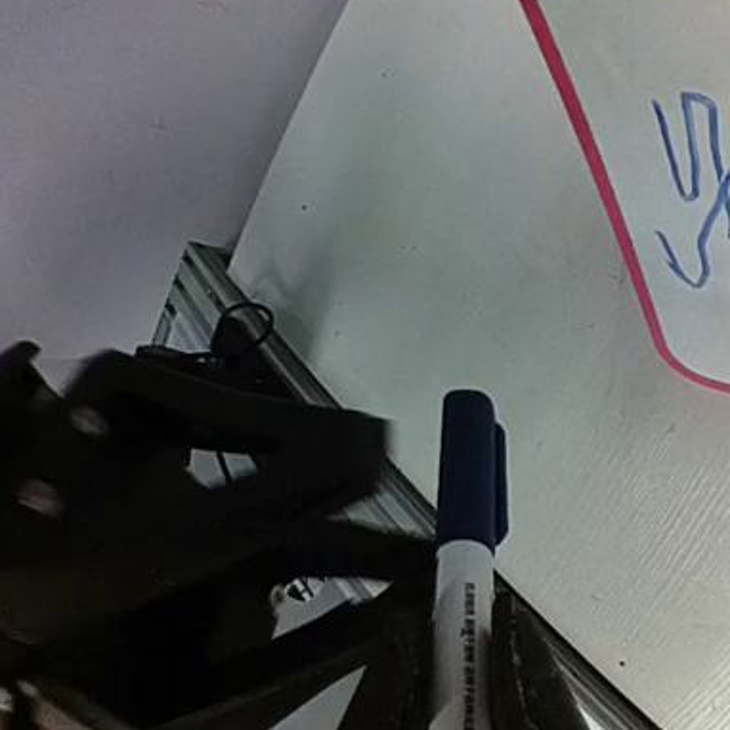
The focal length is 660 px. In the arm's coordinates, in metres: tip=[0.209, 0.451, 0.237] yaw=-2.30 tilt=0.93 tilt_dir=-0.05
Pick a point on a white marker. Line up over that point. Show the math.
White marker: at (463, 652)
Where the gripper would land: (469, 638)
Error right in the picture ~ 0.004 m
Error up in the picture ~ 0.001 m
Picture right, in the arm's axes = (cos(yaw), sin(yaw)) = (cos(-2.30), sin(-2.30)) = (-0.666, -0.746)
Picture up, in the arm's axes = (-sin(yaw), cos(yaw)) = (0.746, -0.666)
Move = error right * picture right + error up * picture up = 0.004 * (-0.666, -0.746) + 0.001 * (0.746, -0.666) = (-0.002, -0.004) m
New position = tip + move = (0.209, 0.451) + (-0.002, -0.004) = (0.207, 0.447) m
Length of the move = sqrt((-0.002)**2 + (-0.004)**2) = 0.004 m
Already lined up (within 0.02 m)? 0.004 < 0.02, so yes
